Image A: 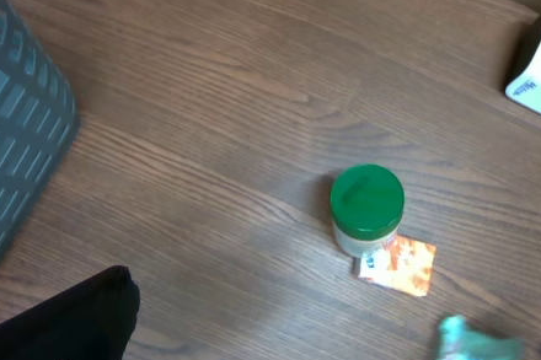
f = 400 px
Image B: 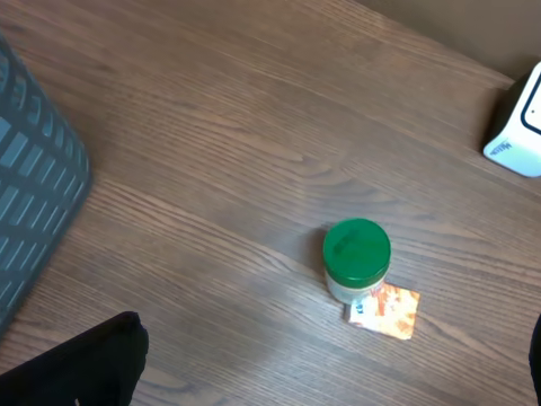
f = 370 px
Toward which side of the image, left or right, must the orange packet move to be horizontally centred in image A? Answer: Left.
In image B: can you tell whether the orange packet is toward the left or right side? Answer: Right.
